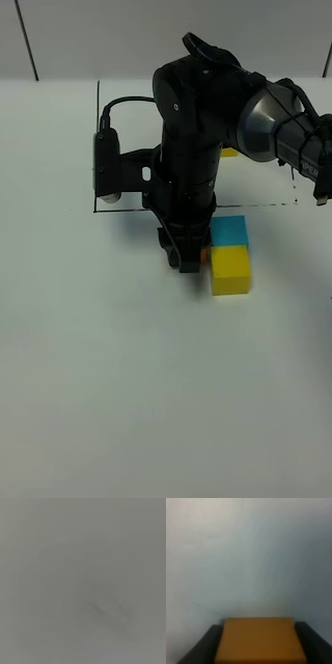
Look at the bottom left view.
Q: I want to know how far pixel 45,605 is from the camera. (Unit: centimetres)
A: approx. 35.8 centimetres
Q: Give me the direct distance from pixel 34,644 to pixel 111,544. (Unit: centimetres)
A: approx. 14.3 centimetres
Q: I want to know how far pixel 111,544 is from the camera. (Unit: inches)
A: approx. 15.6 inches
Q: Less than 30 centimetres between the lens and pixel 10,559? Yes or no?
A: no
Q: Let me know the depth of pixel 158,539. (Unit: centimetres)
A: approx. 39.4 centimetres
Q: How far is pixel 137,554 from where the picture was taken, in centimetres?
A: approx. 38.5 centimetres
